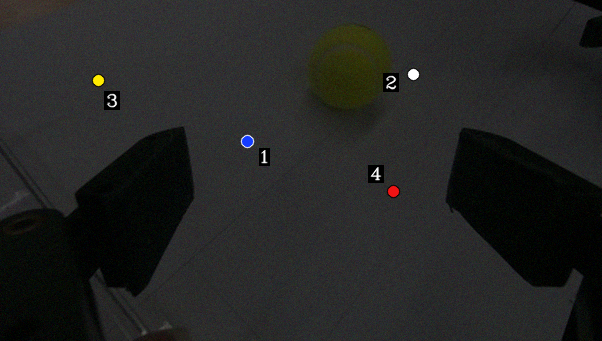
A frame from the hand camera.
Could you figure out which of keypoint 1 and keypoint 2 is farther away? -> keypoint 2
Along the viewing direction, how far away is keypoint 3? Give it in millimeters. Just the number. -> 261
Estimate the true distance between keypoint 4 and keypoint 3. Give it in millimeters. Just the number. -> 262
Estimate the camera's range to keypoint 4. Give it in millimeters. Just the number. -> 234
